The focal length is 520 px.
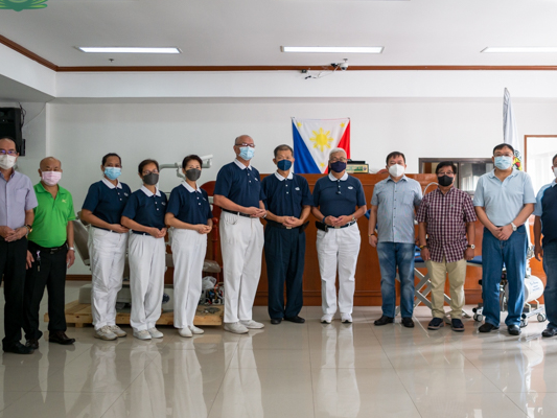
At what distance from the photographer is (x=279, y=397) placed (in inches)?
126

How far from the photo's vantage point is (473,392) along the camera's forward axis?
3238 millimetres

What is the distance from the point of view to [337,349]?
4.32m

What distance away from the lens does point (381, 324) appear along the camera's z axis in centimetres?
521

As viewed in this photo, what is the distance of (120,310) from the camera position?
522 cm

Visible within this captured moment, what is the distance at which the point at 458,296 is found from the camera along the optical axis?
4992 mm

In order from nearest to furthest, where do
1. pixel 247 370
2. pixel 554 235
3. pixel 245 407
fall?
1. pixel 245 407
2. pixel 247 370
3. pixel 554 235

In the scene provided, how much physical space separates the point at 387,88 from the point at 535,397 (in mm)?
5987

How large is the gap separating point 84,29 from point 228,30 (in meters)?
1.81

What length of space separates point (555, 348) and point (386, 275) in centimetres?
167

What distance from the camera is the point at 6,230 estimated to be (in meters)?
4.03

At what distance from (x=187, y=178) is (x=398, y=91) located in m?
4.66

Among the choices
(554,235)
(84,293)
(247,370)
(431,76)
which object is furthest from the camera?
(431,76)

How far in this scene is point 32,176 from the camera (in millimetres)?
8888

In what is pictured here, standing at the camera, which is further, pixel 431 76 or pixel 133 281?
pixel 431 76

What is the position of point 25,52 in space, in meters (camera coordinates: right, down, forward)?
(-3.59, -2.22, 7.60)

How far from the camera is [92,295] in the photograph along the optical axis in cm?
473

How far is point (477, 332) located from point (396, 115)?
4.75 metres

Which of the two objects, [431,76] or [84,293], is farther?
[431,76]

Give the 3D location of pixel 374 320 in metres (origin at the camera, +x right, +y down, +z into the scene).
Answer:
(1.02, 1.18, 5.48)

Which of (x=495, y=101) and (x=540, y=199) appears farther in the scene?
(x=495, y=101)

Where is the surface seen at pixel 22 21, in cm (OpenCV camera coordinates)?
(-306, -224, 641)

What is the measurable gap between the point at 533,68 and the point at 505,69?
44cm
